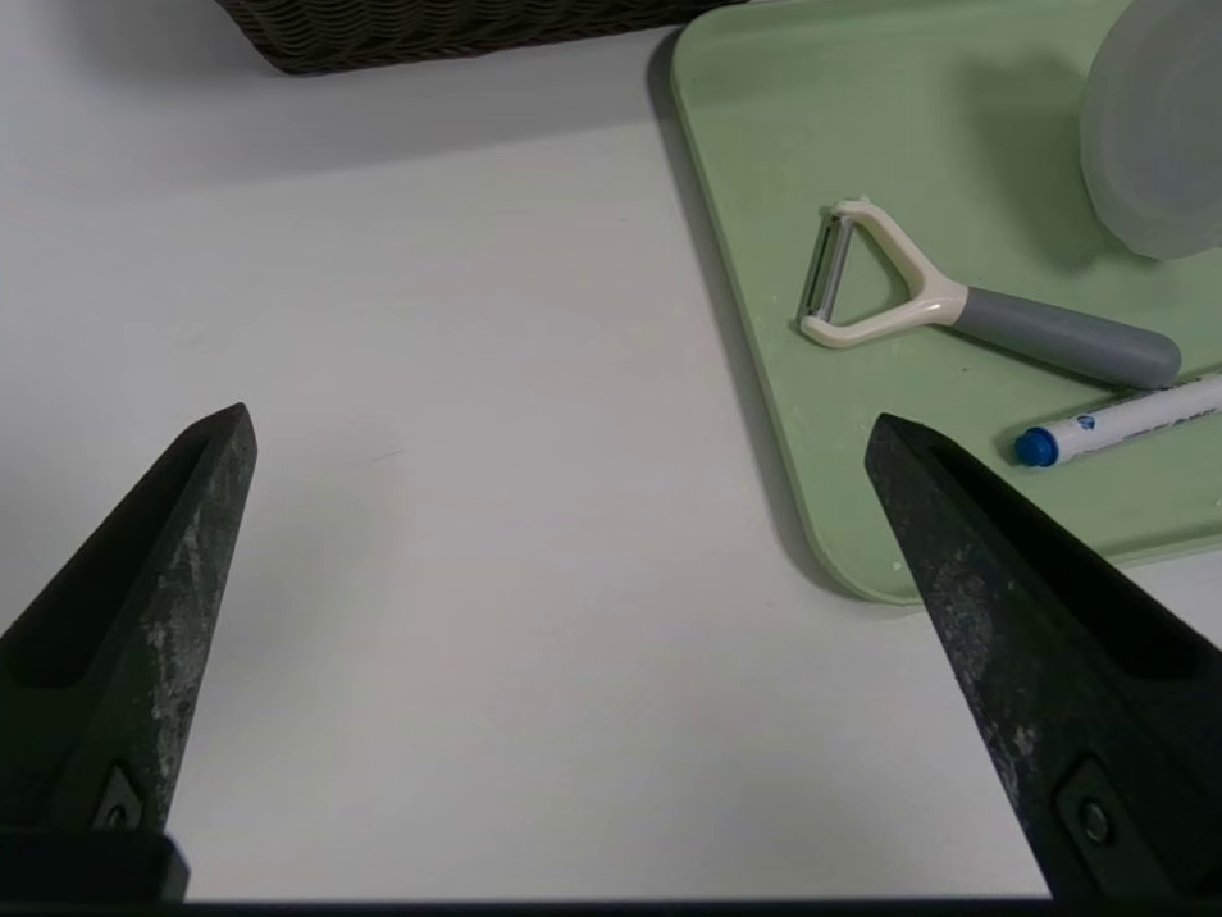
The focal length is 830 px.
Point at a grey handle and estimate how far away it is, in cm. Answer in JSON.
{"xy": [1079, 342], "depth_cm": 31.6}
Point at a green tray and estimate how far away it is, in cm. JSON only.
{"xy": [897, 99], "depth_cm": 36.9}
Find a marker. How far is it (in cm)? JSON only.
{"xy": [1050, 445], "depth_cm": 30.9}
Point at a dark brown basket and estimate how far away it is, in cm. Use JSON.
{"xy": [317, 31], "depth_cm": 32.8}
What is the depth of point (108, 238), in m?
0.339
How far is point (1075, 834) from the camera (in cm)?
8.2
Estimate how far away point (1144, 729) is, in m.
0.072
